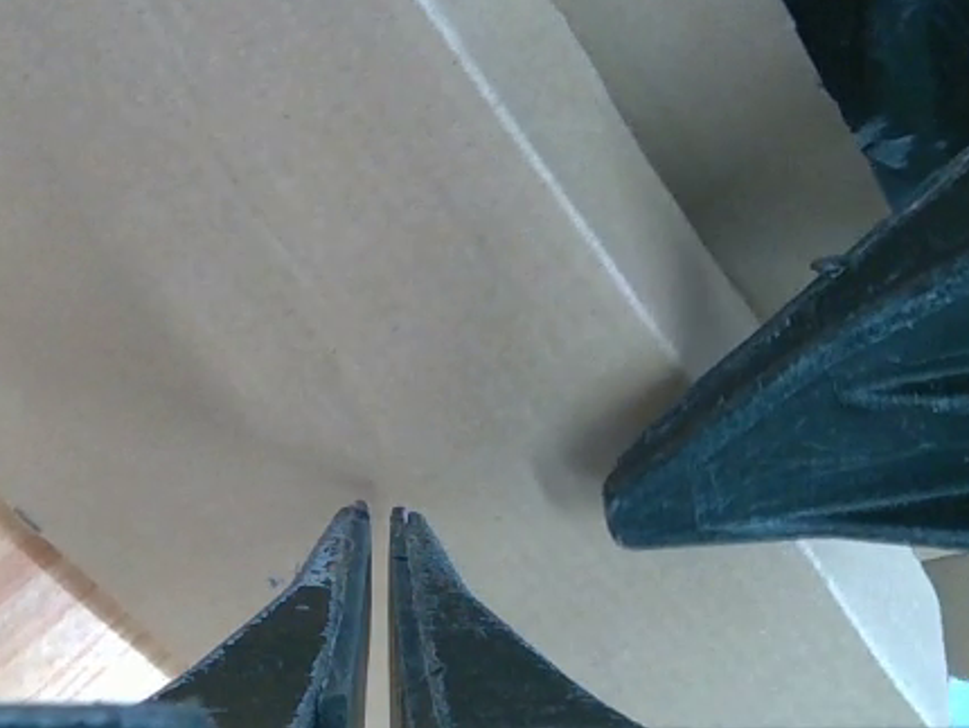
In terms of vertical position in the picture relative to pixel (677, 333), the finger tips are further down.
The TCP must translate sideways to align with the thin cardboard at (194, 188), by 1.0 in to the left.
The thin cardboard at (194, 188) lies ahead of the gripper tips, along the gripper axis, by 0.9 in.
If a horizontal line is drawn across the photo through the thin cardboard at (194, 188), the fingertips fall below it.
